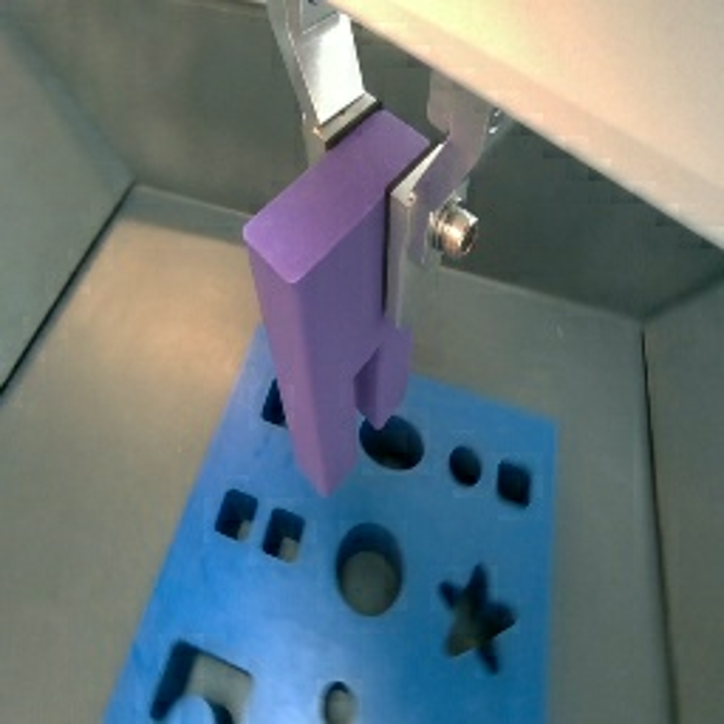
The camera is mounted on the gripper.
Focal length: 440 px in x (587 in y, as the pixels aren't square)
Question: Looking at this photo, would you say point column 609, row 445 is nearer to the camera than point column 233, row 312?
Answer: Yes

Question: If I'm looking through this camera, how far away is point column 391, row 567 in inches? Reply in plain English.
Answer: The range from the camera to point column 391, row 567 is 12.1 inches.

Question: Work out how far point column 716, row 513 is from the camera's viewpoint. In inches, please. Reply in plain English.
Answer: Point column 716, row 513 has a depth from the camera of 11.5 inches.

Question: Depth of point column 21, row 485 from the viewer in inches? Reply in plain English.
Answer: Point column 21, row 485 has a depth from the camera of 13.3 inches.

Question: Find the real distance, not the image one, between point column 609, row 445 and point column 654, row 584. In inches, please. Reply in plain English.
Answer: The real-world distance between point column 609, row 445 and point column 654, row 584 is approximately 3.2 inches.

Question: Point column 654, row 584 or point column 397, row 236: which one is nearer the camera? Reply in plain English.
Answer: Weighing point column 654, row 584 against point column 397, row 236 for camera distance, the nearer is point column 397, row 236.

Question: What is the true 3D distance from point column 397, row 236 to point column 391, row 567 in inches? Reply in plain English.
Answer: distance from point column 397, row 236 to point column 391, row 567 is roughly 9.0 inches

